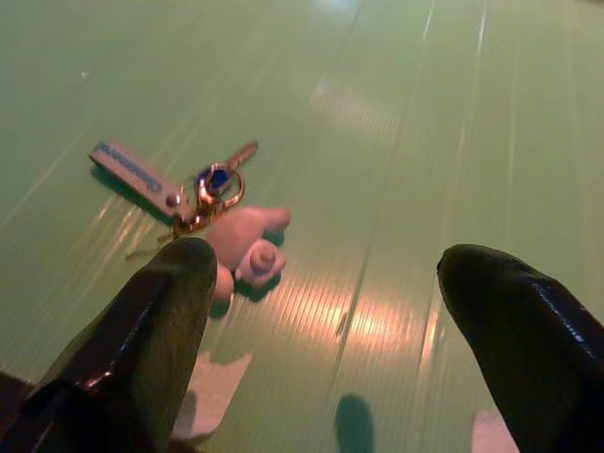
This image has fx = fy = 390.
Input: In this picture, how far from the camera is pixel <41, 324> in mm? A rough figure will do. Leave out the unit.
Output: 167
Input: Depth estimate for the white plush charm near <248, 251>, please. Answer in mm. A rough figure will do. Leave out the unit.
Output: 175
Input: What is the direct line distance between pixel <41, 324> and the white plush charm near <248, 251> in mm? A rough figure will do. Leave out the unit.
Output: 95
Input: What's the depth of pixel <163, 139> in this frame in mm? A rough figure will do. Leave out the unit.
Output: 233
Input: Which of pixel <358, 103> and pixel <193, 214> is at the front, depth-wise?
Output: pixel <193, 214>
Input: In three-dimensional space, how far apart are pixel <193, 214> and pixel <522, 424> in mm? A rough figure will do. Leave out the unit.
Output: 168
Input: Of pixel <522, 424> and pixel <340, 232>, which is a longer way from the camera?
Output: pixel <340, 232>
